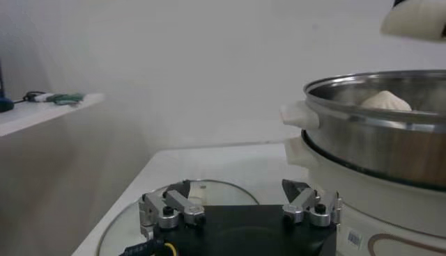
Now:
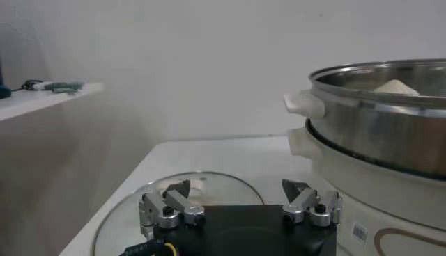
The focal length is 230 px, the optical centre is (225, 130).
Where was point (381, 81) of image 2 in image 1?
[372, 91]
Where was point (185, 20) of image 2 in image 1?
[184, 32]
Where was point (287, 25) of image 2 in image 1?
[282, 36]
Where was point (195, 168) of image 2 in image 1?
[195, 176]
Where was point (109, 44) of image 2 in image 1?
[109, 55]
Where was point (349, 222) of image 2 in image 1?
[344, 228]
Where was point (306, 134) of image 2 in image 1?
[302, 144]
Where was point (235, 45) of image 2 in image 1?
[233, 55]
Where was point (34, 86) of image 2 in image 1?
[36, 98]
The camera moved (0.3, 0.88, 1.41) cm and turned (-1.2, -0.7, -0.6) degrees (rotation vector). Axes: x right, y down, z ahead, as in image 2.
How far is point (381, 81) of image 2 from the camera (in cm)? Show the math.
Same point in image 1: (372, 91)
Lens distortion: small
With the camera's turn undone = (372, 91) rotated by (1.2, 0.7, 0.6) degrees = (377, 87)
Shift in y = 87 − 81 = 6 px, too small to triangulate
Estimated depth ≈ 40.6 cm
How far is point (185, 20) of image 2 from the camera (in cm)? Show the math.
Same point in image 1: (184, 32)
Lens distortion: small
With the camera's turn undone = (184, 32) rotated by (1.2, 0.7, 0.6) degrees = (188, 26)
Shift in y = 26 − 20 = 6 px, too small to triangulate
Estimated depth ≈ 59.9 cm
